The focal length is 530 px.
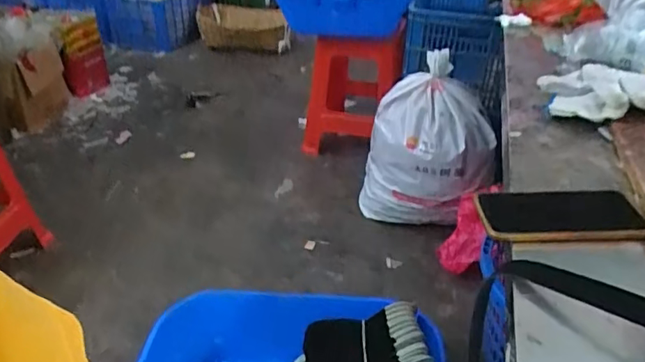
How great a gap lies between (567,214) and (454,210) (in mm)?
1000

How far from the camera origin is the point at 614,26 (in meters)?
0.878

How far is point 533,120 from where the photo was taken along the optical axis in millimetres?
771

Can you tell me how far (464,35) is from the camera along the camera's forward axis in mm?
1608

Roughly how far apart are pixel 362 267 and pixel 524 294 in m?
1.082

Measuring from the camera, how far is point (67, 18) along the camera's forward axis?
7.720 feet

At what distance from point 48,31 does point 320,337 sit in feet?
6.496

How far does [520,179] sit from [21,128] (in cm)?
210.8

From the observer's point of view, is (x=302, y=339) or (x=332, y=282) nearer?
(x=302, y=339)

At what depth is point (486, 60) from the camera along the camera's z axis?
1.600 meters

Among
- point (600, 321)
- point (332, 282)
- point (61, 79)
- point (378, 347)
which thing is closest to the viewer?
point (600, 321)

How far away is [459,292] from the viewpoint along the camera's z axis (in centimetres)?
145.8

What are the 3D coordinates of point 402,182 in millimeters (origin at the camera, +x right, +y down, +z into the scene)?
(250, 5, 1643)

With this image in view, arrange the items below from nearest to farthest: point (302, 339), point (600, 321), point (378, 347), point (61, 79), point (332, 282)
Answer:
point (600, 321) < point (378, 347) < point (302, 339) < point (332, 282) < point (61, 79)

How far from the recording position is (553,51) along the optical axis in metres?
1.028

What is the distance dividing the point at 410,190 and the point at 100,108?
5.075ft

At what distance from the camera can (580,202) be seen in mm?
591

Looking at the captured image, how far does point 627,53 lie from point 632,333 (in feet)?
1.803

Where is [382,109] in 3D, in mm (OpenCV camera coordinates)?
(182, -216, 1600)

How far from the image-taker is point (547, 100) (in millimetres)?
794

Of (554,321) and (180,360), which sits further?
(180,360)

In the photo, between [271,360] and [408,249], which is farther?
[408,249]

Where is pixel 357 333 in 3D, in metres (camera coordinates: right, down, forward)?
(0.074, 0.320, 1.107)
